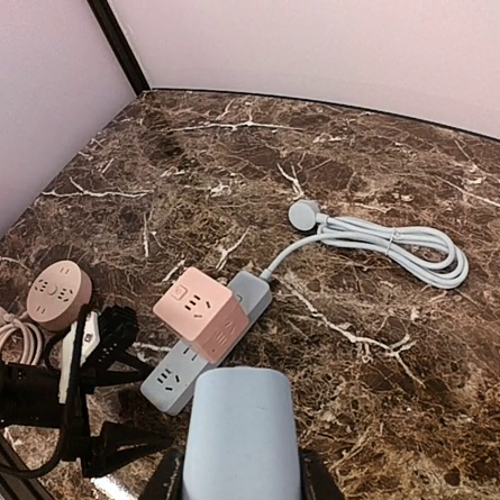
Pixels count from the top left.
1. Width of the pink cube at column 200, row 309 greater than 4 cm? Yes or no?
Yes
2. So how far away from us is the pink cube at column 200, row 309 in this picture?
34.2 cm
